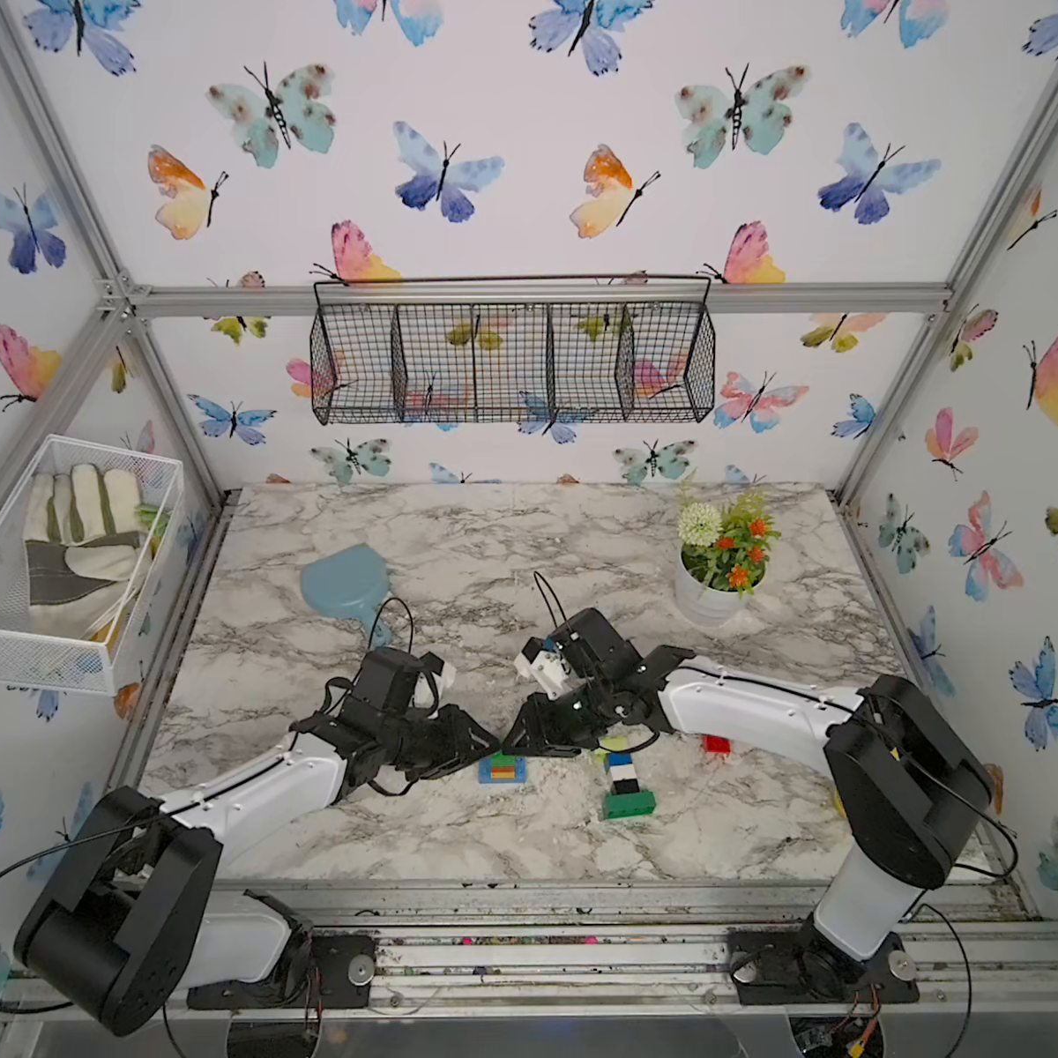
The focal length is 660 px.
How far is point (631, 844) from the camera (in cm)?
84.8
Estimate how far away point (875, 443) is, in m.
1.154
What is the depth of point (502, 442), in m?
1.208
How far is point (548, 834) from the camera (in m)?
0.857
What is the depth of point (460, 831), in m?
0.858
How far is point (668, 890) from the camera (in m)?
0.829
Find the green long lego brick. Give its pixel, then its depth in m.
(618, 804), 0.858 m
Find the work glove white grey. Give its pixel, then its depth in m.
(82, 533), 0.785 m
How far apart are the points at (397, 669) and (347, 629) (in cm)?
38.5
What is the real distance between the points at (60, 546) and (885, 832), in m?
0.852
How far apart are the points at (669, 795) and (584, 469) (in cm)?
60.4
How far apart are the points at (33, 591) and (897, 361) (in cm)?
122.6
